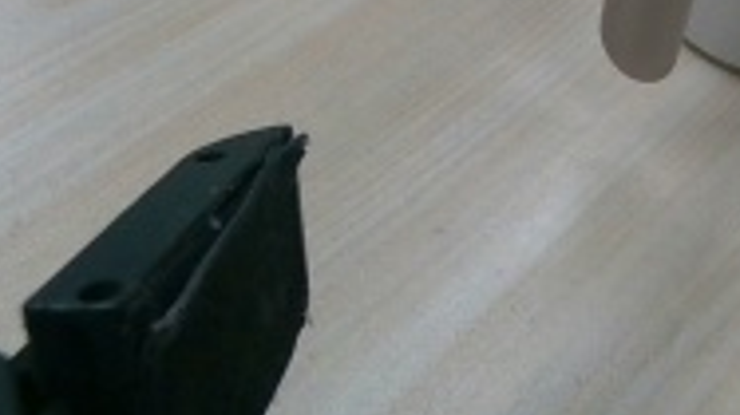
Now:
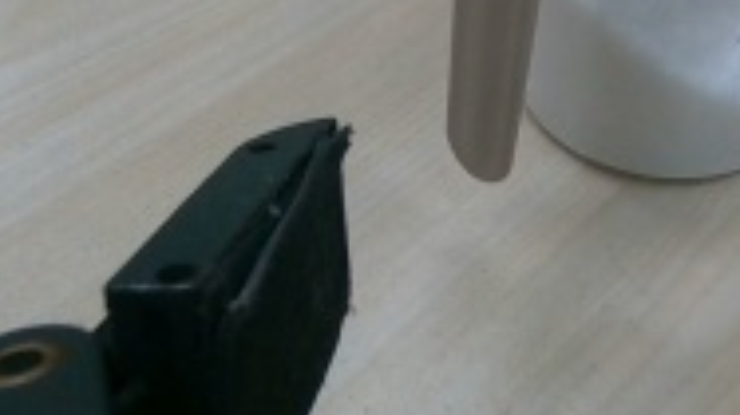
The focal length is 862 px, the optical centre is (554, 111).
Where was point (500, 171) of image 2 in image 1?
[662, 70]
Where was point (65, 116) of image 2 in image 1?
[182, 34]
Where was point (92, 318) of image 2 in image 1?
hidden
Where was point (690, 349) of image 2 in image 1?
out of view
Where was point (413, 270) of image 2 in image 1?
[562, 181]
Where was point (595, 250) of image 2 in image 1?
out of view
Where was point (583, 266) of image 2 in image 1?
out of view
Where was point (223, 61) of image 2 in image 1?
out of view
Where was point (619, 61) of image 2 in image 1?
out of view
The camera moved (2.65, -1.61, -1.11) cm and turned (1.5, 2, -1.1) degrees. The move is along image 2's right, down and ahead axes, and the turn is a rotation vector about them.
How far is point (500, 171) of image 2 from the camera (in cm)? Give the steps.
Match in image 1: (662, 70)
Lens distortion: small
With the camera's turn undone = (662, 70) rotated by (-1.5, -2, 1.1) degrees = (632, 94)
Parallax in x = 632 - 500 = 132 px
Pixels from centre = 632 - 554 = 78 px
Depth = (focal length * move right - pixels from centre * move ahead) / parallax = (862 * 2.65 - 78 * (-1.11)) / 132 = (2284.3 - (-86.58)) / 132 = 2370.88 / 132 = 18.0 cm
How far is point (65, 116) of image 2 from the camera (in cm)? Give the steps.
Match in image 1: (182, 34)
Lens distortion: small
With the camera's turn undone = (182, 34) rotated by (-1.5, -2, 1.1) degrees = (148, 48)
Parallax in x = 148 - 65 = 83 px
Pixels from centre = 148 - 554 = -406 px
Depth = (focal length * move right - pixels from centre * move ahead) / parallax = (862 * 2.65 - (-406) * (-1.11)) / 83 = (2284.3 - 450.66) / 83 = 1833.64 / 83 = 22.1 cm
